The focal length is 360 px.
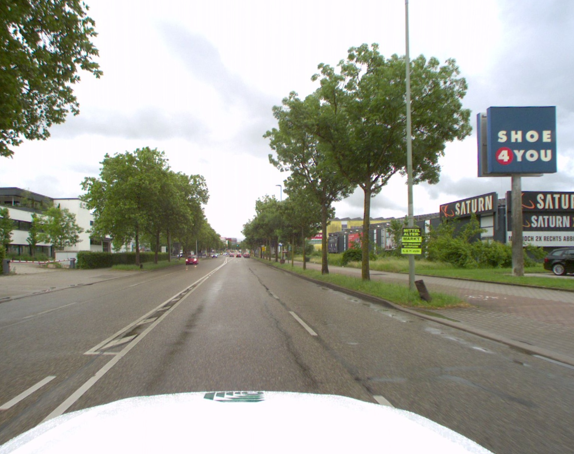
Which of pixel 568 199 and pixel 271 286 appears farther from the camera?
pixel 568 199

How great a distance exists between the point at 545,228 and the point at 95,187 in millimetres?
40743

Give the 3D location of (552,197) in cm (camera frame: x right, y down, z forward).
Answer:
(2155, -222, 3475)

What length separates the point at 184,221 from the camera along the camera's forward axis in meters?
37.6

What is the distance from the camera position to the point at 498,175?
769 inches

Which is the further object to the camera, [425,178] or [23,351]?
[425,178]

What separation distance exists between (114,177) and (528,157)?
3023cm

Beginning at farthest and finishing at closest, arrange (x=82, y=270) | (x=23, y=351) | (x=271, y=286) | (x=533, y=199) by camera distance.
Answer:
1. (x=533, y=199)
2. (x=82, y=270)
3. (x=271, y=286)
4. (x=23, y=351)

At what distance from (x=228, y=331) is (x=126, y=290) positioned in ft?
32.8

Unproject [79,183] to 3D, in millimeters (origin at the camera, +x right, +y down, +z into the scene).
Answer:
(-21163, -4368, 34402)

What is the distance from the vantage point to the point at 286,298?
1267 centimetres

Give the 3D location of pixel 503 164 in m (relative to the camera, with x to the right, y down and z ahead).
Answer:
(9.53, -2.71, 18.68)

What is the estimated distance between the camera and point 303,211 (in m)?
30.4

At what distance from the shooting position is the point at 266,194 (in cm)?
6100

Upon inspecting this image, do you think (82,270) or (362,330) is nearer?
(362,330)

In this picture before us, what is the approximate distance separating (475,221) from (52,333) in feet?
101

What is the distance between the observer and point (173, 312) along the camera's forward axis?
8.96 meters

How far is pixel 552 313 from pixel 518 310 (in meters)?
0.67

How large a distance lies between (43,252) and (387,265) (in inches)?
1872

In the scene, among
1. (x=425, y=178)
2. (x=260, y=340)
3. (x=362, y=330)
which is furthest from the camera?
(x=425, y=178)

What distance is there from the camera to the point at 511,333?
7685 millimetres

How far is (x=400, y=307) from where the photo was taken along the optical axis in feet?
36.8

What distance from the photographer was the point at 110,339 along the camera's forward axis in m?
5.97
